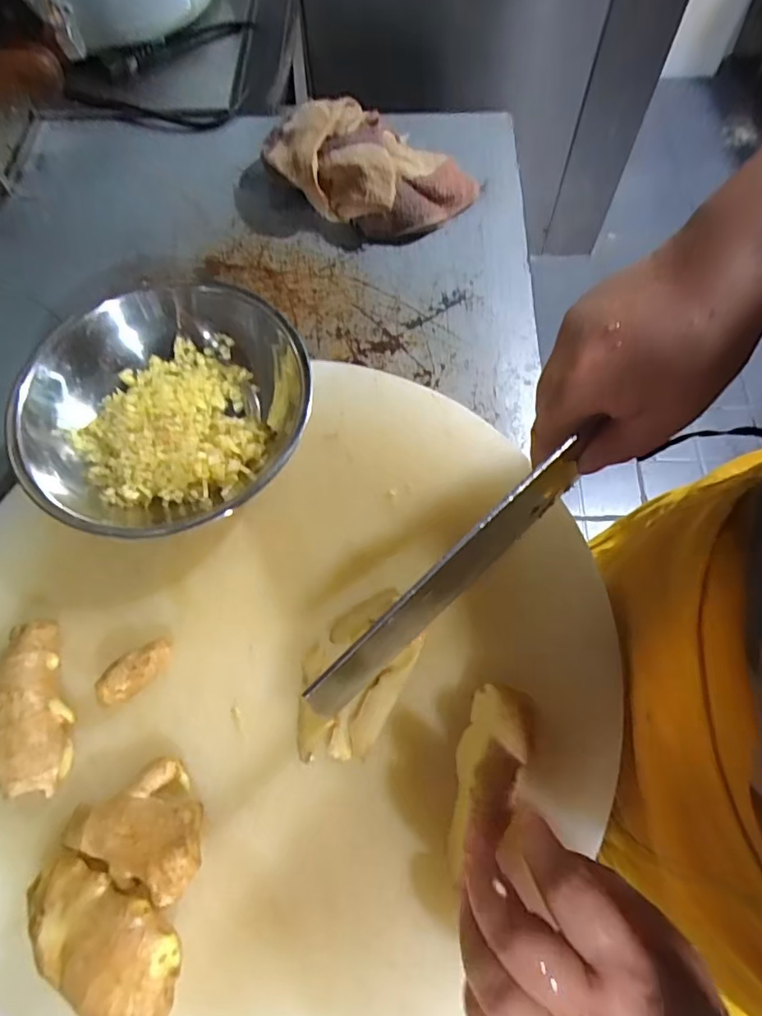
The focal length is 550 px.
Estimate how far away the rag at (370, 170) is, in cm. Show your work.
Opposite edges: (281, 121), (444, 224)
True span: about 18.7 cm
Apparent span = sqrt((444 - 281)^2 + (224 - 121)^2) = 193 px
Depth = focal length * true span / apparent span = 550 * 18.7 / 193 = 53.3 cm
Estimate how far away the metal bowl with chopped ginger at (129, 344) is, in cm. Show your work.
Opposite edges: (7, 411), (310, 411)
True span: about 20.3 cm
Apparent span = 310 - 7 = 303 px
Depth = focal length * true span / apparent span = 550 * 20.3 / 303 = 36.8 cm
